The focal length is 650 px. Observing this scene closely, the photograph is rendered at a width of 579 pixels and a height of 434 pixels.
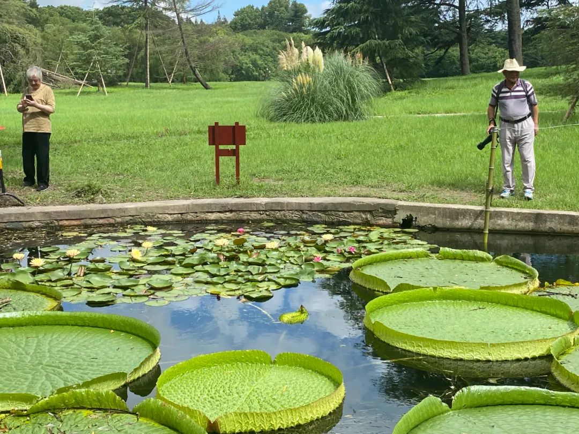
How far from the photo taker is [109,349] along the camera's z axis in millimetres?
3213

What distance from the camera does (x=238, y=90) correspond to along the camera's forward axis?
33750mm

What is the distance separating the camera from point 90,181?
8328 mm

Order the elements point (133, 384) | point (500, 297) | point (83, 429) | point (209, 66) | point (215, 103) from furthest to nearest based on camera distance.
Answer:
point (209, 66) > point (215, 103) > point (500, 297) > point (133, 384) > point (83, 429)

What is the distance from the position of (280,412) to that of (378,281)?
192 cm

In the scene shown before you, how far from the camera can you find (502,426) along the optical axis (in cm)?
237

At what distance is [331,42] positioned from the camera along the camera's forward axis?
29.9 metres

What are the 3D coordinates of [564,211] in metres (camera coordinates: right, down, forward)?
(2.53, -0.05, 6.00)

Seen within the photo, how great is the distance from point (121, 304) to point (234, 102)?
20225 mm

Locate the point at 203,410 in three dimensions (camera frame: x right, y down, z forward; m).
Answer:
(-0.34, 0.77, 2.58)

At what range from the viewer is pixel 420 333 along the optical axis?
3.42 m

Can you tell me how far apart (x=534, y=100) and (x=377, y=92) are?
32.2 feet

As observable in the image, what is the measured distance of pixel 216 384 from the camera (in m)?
2.79

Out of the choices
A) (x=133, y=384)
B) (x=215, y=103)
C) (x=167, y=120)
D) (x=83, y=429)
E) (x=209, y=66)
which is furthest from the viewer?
(x=209, y=66)

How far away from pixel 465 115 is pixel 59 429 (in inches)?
566

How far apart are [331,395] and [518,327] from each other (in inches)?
52.6

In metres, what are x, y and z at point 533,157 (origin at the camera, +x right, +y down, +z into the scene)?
(2.58, -0.63, 6.90)

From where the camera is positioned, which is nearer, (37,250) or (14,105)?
(37,250)

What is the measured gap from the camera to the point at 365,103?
15.8m

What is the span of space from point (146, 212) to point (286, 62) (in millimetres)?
10334

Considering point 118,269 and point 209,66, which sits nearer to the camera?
point 118,269

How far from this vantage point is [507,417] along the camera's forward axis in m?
2.43

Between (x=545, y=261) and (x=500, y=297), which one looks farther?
(x=545, y=261)
